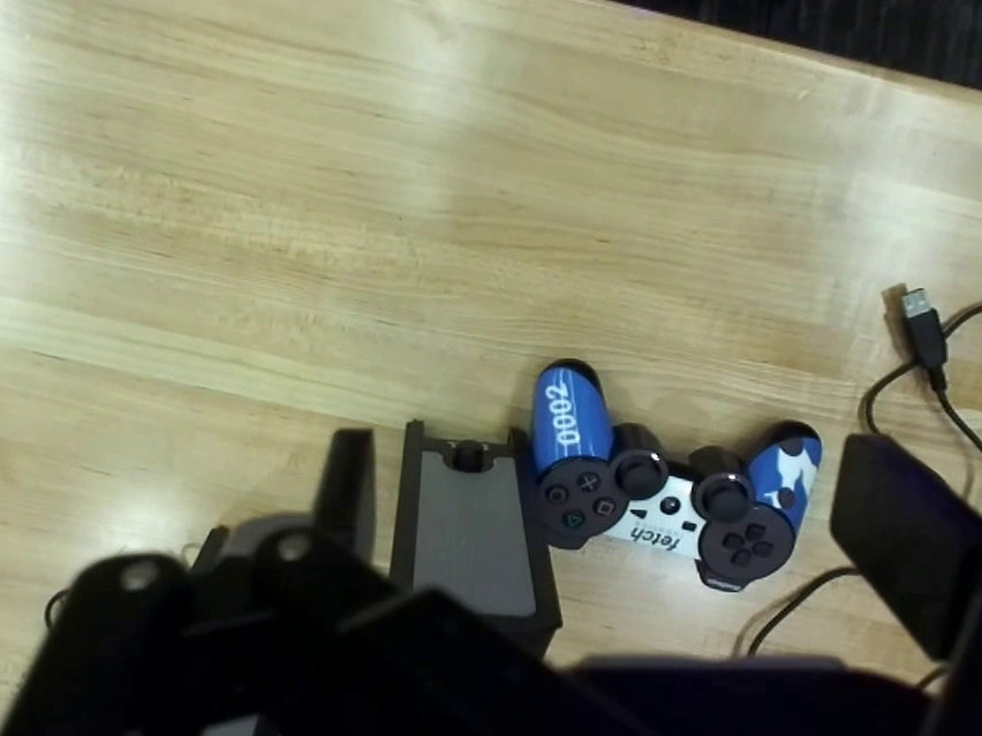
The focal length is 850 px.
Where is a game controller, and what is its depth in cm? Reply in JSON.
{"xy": [710, 507], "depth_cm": 41.6}
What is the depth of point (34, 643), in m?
0.502
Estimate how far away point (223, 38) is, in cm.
41.5
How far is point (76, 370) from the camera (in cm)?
45.8
